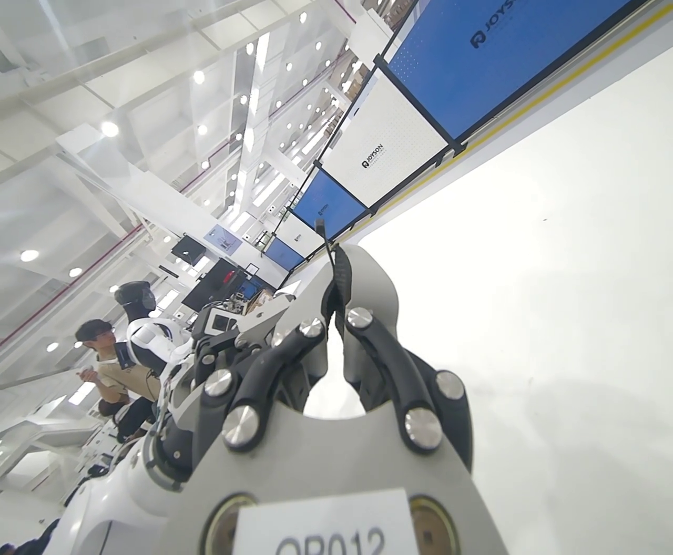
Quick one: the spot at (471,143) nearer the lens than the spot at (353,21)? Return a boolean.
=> True
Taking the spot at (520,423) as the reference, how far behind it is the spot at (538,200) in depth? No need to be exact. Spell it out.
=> Twelve centimetres.
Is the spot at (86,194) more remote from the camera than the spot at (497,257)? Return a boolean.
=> True
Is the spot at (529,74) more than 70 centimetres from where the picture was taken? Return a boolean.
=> True
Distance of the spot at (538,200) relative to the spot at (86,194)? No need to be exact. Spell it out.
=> Seven hundred twenty-three centimetres.
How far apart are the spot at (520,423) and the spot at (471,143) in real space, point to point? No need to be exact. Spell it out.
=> Two hundred forty-six centimetres.
